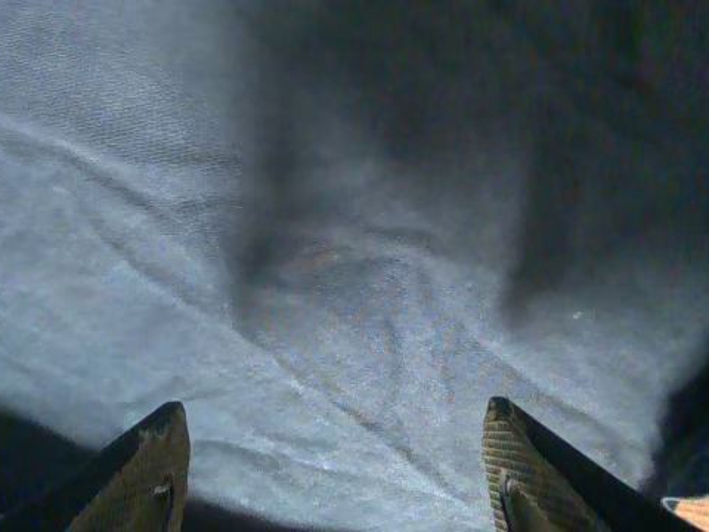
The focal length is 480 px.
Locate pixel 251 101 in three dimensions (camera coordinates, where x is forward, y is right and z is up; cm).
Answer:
(10.3, -2.2, 3.6)

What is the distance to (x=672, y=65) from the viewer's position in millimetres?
98

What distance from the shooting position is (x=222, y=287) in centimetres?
12.2

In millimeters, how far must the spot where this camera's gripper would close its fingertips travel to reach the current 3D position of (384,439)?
52

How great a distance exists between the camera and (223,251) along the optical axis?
118mm

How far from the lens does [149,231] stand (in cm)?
11.6

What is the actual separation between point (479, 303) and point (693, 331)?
5.4 cm

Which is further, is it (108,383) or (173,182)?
(108,383)

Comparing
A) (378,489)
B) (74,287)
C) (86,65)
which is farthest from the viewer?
(378,489)

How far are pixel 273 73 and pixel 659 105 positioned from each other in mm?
80

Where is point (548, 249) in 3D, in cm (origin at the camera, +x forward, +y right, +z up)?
(11.5, 4.6, 0.4)

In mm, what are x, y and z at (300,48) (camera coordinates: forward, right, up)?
(98, -11, 45)

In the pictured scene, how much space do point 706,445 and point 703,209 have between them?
0.222 feet

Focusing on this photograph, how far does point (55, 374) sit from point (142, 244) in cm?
5.5

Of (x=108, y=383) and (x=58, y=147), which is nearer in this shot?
(x=58, y=147)

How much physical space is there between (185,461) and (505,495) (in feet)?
0.197

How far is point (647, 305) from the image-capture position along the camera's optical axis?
0.397 ft

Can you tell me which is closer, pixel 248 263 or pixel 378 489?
pixel 248 263

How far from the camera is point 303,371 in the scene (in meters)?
0.133

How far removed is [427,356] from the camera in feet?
0.425

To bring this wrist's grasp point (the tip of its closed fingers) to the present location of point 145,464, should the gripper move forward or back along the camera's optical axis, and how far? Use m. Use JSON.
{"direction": "back", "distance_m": 0.023}

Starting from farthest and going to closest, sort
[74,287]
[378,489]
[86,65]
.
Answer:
[378,489] → [74,287] → [86,65]

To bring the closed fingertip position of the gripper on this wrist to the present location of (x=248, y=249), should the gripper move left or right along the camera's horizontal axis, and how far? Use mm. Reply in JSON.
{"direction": "left", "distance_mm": 21}

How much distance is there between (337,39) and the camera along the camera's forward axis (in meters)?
0.097

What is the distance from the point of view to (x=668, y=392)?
13.2 cm

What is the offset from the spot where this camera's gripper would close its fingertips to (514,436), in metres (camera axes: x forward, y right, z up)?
(-0.014, 0.031, 0.006)

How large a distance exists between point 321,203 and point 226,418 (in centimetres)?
7.3
